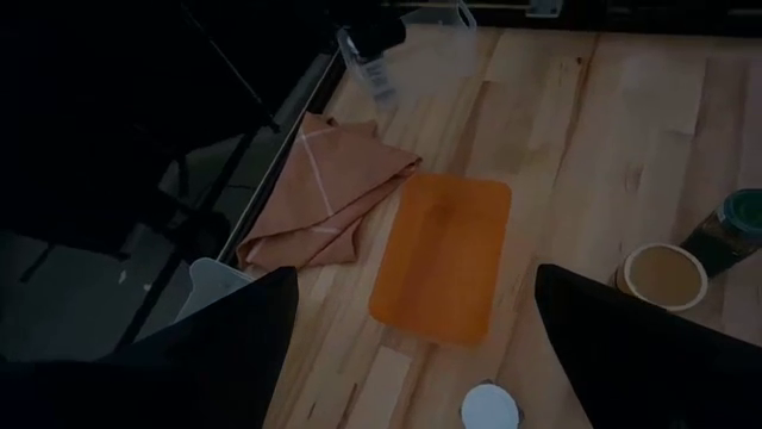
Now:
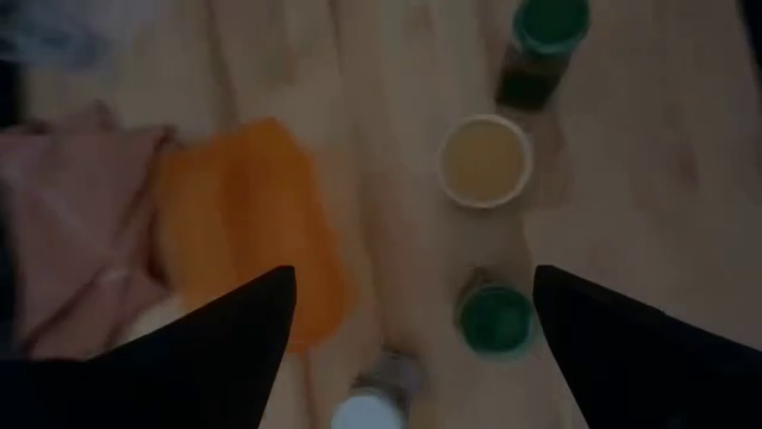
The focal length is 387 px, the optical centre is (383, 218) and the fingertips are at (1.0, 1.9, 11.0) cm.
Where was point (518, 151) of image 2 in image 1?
[698, 279]
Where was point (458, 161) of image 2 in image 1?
[644, 267]
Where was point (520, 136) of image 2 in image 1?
[702, 271]
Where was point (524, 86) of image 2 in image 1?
[709, 249]
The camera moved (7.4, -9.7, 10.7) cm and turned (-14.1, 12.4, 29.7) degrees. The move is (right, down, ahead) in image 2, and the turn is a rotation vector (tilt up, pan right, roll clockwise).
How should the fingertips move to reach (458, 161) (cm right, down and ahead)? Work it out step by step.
In image 1: (644, 267)
Lens distortion: small
Corrected for the turn = (644, 267) rotated by (14.1, -12.4, -29.7) degrees = (514, 69)
Disparity in y = 69 − 161 = -92 px
Pixels from centre = 69 − 218 = -149 px
Depth = (focal length × move down − pixels from centre × move ahead) / disparity = (387 × (-9.7) − (-149) × 10.7) / (-92) = (-3753.9 − (-1594.3)) / (-92) = -2159.6 / (-92) = 23.5 cm
Right of the camera = (x − centre x) × depth / focal length = (458 − 383) × 23.5 / 387 = 4.6 cm
Down from the camera = (y − centre y) × depth / focal length = (161 − 218) × 23.5 / 387 = -3.5 cm
Offset = (right, down, depth) − fingertips = (4.6, -3.5, 23.5) − (1.0, 1.9, 11.0) = (3.6, -5.4, 12.5) cm
Between the fingers? no
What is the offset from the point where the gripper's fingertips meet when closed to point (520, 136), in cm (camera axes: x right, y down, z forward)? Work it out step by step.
In image 1: (702, 271)
Lens distortion: small
Corrected for the turn = (702, 271) rotated by (14.1, -12.4, -29.7) degrees = (557, 48)
Disparity in y = 48 − 136 = -88 px
Pixels from centre = 48 − 218 = -170 px
Depth = (focal length × move down − pixels from centre × move ahead) / disparity = (387 × (-9.7) − (-170) × 10.7) / (-88) = (-3753.9 − (-1819)) / (-88) = -1934.9 / (-88) = 22.0 cm
Right of the camera = (x − centre x) × depth / focal length = (520 − 383) × 22.0 / 387 = 7.8 cm
Down from the camera = (y − centre y) × depth / focal length = (136 − 218) × 22.0 / 387 = -4.7 cm
Offset = (right, down, depth) − fingertips = (7.8, -4.7, 22.0) − (1.0, 1.9, 11.0) = (6.8, -6.6, 11.0) cm
Between the fingers? no
